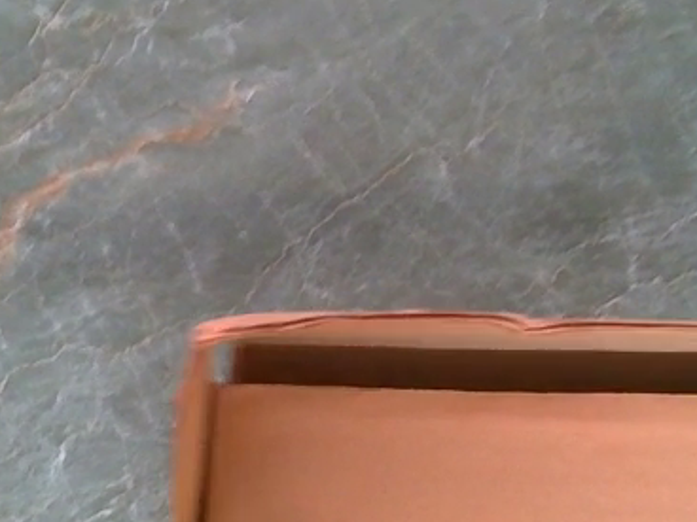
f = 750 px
How far is point 548,199 from me, looking through this camera? Answer in centimetres. Just the number. 23.2
In this picture, how far from the camera is point 180,275? Answer in centimetres. Just the number. 20.8
How far does the camera sit from point 175,95? Answer in centimetres. Just the number. 21.8
Compute the depth of point 91,129 in camera coordinates. Answer in centimetres. Just the number. 21.2
depth of point 389,297
Answer in centimetres. Just the number. 21.7
Give the depth of point 413,195 relative to the camera. Answer in centimetres. Just the number. 22.5
Give me the depth of point 500,118. Answer in centimetres. Just the number. 23.5
